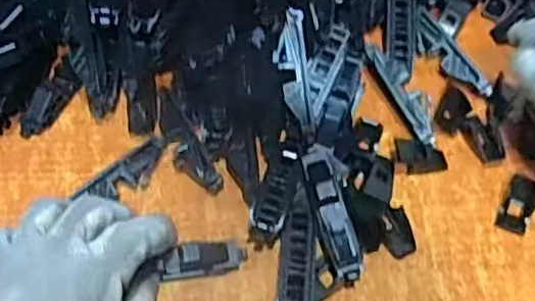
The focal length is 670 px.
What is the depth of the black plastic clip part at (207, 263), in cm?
38.1
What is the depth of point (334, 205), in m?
0.385
